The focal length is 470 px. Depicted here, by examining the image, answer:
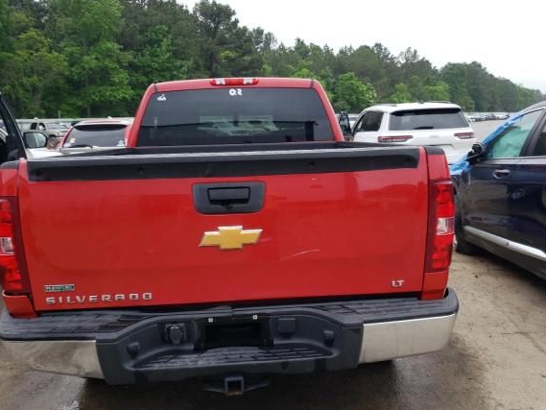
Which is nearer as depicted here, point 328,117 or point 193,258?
point 193,258

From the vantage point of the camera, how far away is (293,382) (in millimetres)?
3246

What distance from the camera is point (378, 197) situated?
228 cm

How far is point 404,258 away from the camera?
2.34 meters

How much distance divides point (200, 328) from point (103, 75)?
5275 centimetres

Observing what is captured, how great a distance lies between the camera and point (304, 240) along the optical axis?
2282 mm

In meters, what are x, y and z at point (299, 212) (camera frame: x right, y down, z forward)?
(0.13, 0.04, 2.27)

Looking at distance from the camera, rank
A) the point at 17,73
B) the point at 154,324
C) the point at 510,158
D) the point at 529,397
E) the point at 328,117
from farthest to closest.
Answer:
the point at 17,73, the point at 510,158, the point at 328,117, the point at 529,397, the point at 154,324

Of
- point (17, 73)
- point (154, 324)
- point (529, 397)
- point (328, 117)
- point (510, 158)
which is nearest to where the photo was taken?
point (154, 324)

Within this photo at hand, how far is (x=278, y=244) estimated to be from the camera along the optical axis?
2269 millimetres

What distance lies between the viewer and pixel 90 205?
219 centimetres

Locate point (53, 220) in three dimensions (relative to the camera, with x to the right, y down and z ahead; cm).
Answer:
(-101, 7, 219)

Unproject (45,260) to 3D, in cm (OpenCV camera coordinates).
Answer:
(-106, 26, 222)

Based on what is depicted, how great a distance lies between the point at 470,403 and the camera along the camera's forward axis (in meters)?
2.95

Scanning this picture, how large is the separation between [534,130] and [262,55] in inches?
3019

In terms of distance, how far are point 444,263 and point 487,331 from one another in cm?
200

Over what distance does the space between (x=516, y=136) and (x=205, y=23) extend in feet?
220

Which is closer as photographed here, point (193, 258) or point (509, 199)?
point (193, 258)

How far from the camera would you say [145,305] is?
2.31 metres

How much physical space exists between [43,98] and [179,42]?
2049cm

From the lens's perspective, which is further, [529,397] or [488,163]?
[488,163]

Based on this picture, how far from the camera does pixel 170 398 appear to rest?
3.08m

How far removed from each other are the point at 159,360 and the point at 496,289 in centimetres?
391
